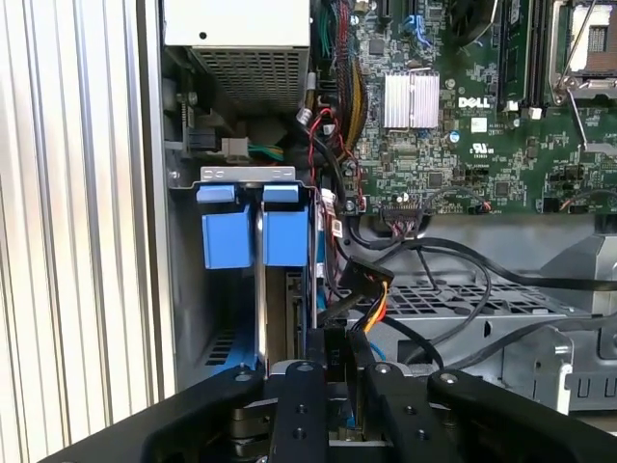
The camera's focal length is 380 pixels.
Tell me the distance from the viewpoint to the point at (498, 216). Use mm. 337
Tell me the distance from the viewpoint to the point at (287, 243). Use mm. 183
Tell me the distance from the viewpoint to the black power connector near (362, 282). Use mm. 185
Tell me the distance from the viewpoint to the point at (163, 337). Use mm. 177
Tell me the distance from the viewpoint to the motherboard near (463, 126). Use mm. 315
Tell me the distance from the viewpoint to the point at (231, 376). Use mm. 108
